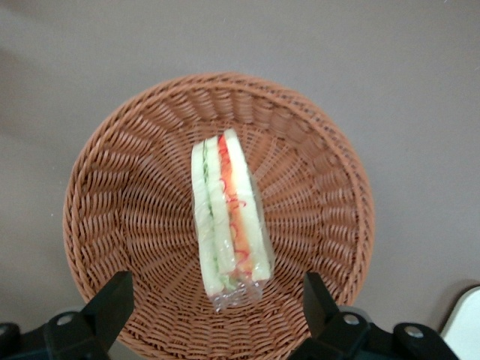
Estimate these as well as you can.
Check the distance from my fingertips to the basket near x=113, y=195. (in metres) About 0.191 m
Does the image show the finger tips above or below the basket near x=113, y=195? Below
